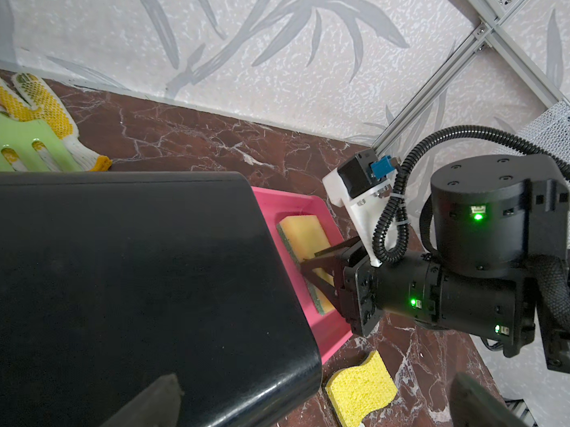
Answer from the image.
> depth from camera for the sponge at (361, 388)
39.0 cm
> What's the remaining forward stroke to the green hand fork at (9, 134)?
26.0 cm
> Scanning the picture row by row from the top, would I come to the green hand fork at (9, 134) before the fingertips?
yes
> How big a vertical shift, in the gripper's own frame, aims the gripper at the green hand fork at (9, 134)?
4.5 cm up
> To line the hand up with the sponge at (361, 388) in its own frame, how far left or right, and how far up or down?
7.0 cm right and 27.2 cm down
